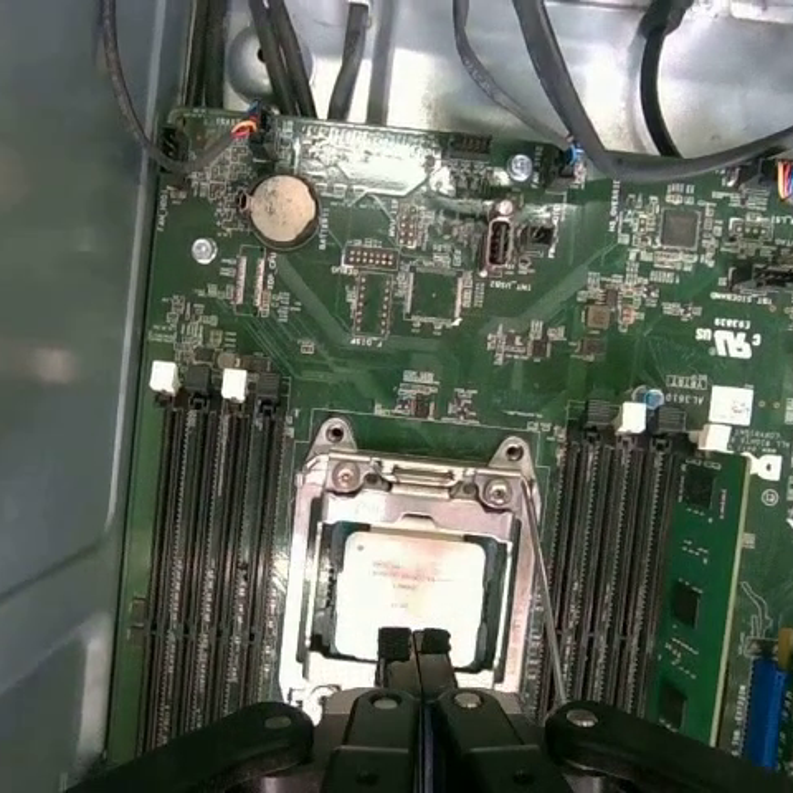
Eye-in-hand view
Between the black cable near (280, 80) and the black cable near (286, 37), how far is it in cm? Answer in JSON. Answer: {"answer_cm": 1.4}
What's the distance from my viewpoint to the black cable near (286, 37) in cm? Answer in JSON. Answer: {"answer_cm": 20.9}
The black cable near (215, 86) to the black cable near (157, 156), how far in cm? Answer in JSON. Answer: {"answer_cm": 5.1}
